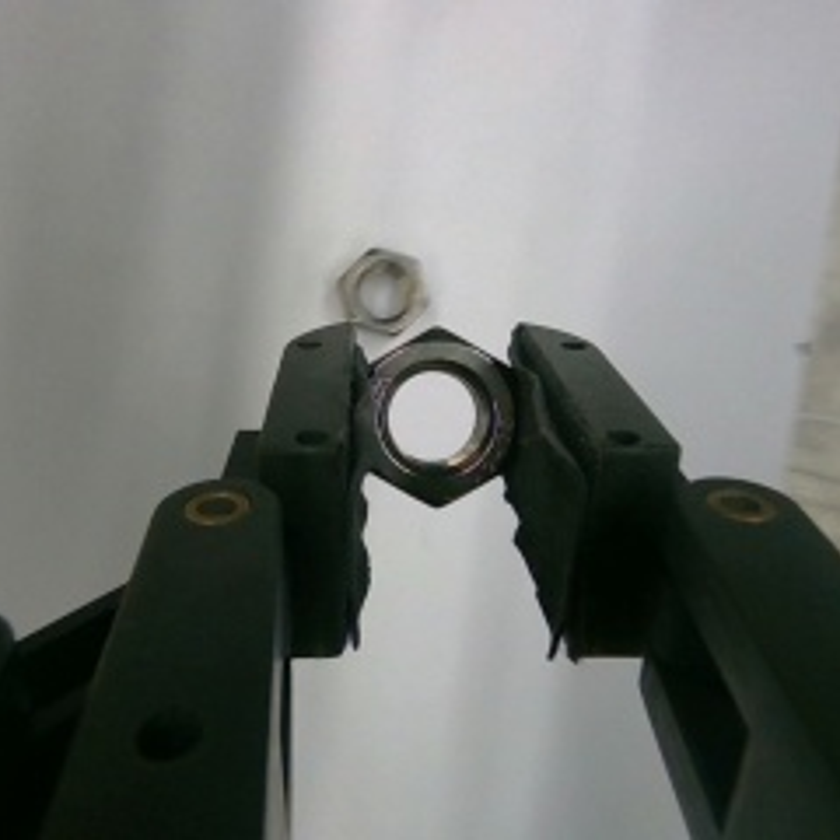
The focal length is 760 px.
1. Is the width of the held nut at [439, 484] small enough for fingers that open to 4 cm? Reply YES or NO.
YES
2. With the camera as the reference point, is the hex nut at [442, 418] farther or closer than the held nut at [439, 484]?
farther
